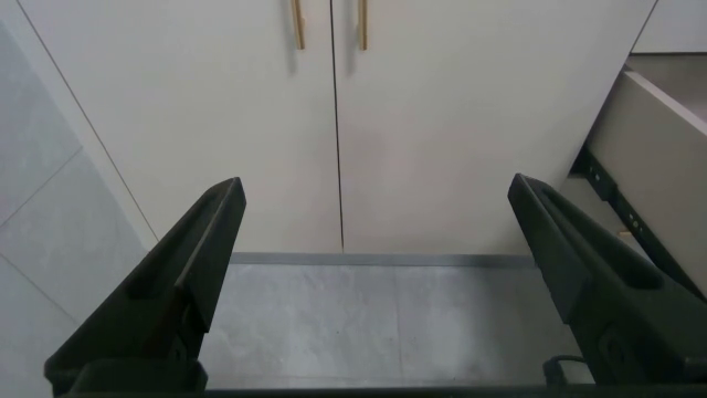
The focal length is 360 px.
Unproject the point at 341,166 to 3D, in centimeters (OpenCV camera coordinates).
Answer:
(-1.9, -6.5, 64.4)

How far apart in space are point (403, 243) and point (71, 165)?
64.9 cm

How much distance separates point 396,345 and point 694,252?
1.787 feet

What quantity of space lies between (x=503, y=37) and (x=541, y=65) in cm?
7.8

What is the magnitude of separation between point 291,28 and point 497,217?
52.6 cm

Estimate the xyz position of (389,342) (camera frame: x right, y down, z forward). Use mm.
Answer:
(83, 312, 791)

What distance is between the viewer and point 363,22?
44.7cm

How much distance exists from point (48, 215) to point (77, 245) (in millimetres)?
83

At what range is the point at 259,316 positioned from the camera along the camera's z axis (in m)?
0.835

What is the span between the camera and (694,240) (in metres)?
0.438

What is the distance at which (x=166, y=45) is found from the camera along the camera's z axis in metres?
0.497

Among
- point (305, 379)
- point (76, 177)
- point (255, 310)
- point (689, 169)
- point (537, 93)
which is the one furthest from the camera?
point (255, 310)

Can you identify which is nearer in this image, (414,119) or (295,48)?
(295,48)

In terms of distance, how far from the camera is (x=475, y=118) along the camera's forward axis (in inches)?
22.45

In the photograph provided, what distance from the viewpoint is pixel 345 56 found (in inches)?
19.81

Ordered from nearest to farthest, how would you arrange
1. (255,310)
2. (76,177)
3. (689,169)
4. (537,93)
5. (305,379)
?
(689,169), (537,93), (76,177), (305,379), (255,310)

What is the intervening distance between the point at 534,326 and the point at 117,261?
91.8 centimetres

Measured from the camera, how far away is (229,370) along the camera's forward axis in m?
0.754

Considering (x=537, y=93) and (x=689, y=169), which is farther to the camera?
(x=537, y=93)

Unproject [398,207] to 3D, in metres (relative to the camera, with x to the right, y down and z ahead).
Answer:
(0.092, 0.009, 0.713)

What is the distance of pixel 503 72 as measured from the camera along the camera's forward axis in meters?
0.514

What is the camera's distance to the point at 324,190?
2.249ft
